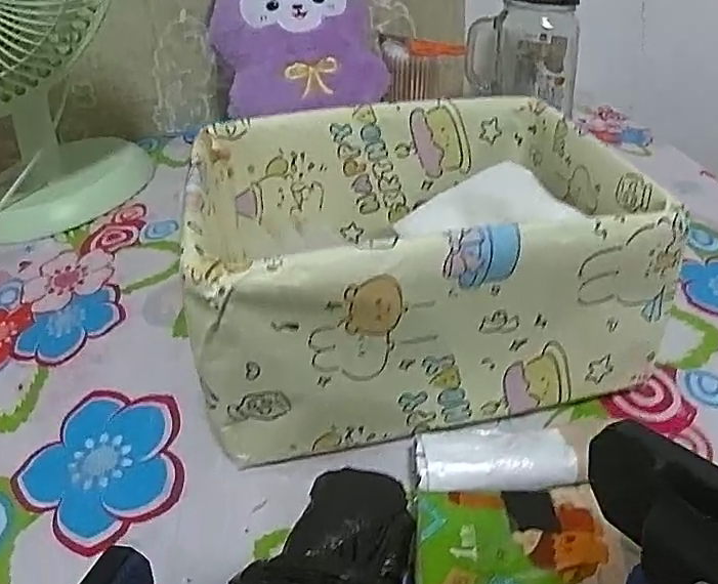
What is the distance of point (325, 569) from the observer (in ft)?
0.60

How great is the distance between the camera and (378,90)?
20.78 inches

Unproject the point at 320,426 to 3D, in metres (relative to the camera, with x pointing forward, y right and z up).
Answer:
(0.242, -0.015, -0.053)

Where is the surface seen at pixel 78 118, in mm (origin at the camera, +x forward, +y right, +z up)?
(586, -286, 185)

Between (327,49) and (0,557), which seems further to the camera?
(327,49)

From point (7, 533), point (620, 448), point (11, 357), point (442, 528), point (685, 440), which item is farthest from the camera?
point (11, 357)

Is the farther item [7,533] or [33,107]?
[33,107]

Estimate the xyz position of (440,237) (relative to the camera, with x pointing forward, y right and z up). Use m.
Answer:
(0.209, 0.027, 0.018)

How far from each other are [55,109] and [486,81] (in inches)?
16.79

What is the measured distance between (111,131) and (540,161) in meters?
0.45

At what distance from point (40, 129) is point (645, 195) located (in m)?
0.45

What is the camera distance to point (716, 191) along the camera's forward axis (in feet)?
1.56

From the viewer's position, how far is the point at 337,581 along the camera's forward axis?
7.01 inches

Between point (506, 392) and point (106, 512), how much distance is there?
17.7 cm

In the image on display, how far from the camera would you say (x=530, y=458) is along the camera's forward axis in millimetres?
233

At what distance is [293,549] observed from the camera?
19.2cm

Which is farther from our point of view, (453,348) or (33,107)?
(33,107)

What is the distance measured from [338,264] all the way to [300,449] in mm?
89

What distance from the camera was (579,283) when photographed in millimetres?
229

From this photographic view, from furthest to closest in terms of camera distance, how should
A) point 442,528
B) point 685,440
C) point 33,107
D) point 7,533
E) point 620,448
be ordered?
point 33,107 → point 685,440 → point 7,533 → point 442,528 → point 620,448

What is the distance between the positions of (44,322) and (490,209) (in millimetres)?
270

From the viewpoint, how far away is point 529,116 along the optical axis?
1.139ft

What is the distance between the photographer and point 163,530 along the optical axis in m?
0.23
